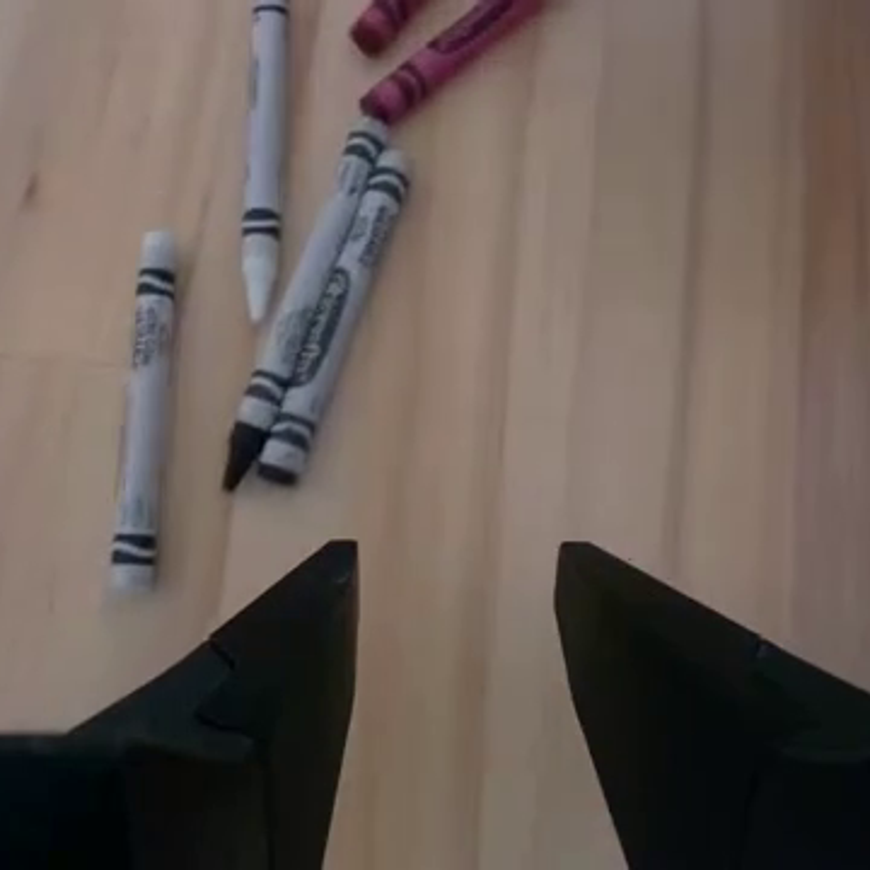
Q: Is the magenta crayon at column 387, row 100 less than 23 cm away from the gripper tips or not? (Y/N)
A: Y
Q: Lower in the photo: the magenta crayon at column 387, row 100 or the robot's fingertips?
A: the robot's fingertips
